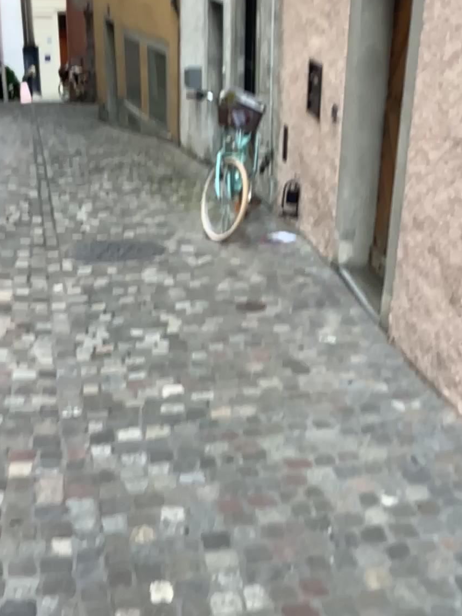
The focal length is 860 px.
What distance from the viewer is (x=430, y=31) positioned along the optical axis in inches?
146

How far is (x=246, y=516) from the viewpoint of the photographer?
113 inches

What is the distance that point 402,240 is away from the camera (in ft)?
13.8

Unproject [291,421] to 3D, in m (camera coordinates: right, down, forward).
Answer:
(0.25, 0.47, 3.59)

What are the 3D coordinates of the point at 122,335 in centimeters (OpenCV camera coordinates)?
(-57, 15, 461)

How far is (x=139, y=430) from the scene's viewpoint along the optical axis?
3544 mm

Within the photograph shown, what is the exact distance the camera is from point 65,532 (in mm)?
2801

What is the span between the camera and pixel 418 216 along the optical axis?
3.95m

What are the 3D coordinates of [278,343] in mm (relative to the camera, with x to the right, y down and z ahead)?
(252, 187, 4515)

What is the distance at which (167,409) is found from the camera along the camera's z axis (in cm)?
374

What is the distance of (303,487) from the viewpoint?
305 centimetres

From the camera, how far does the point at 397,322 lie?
14.1 ft
